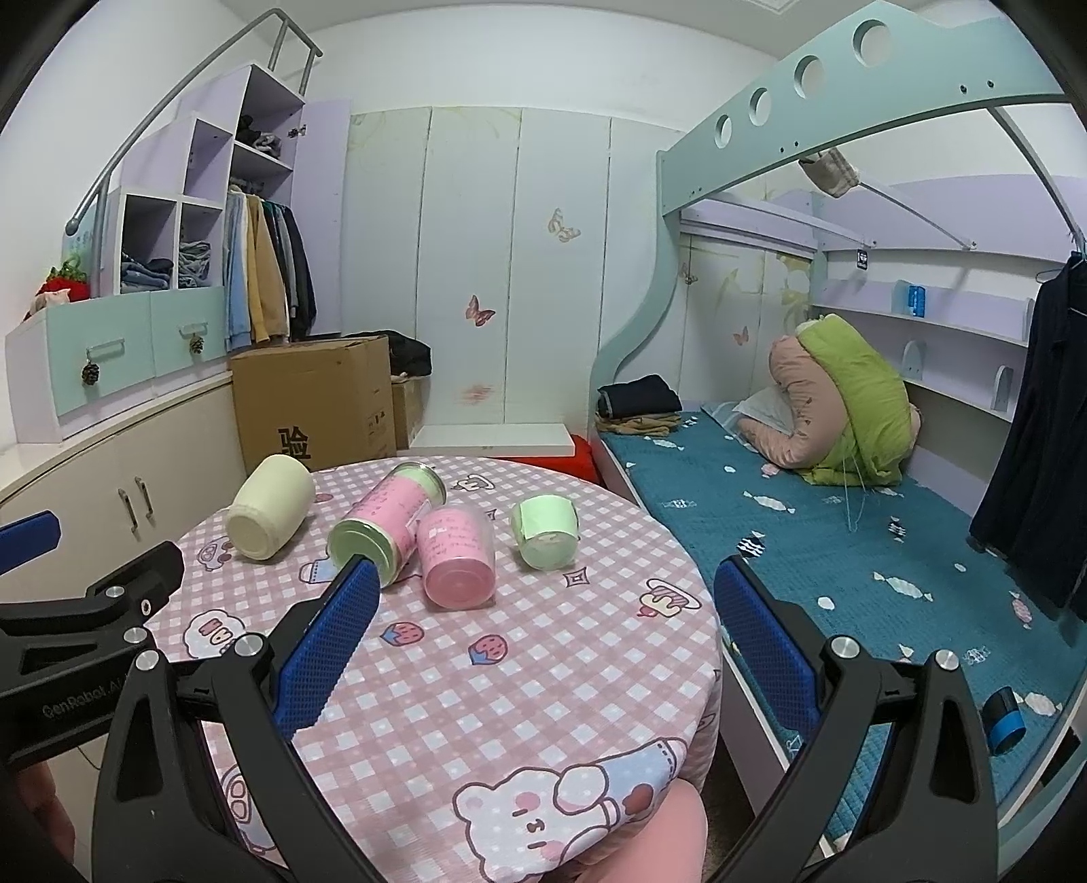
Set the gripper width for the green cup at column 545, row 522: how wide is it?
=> 5.5 centimetres
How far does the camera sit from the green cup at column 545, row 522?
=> 34.8 centimetres
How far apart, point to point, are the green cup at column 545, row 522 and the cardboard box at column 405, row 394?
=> 126.1 centimetres
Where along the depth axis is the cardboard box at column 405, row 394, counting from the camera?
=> 147.8 centimetres
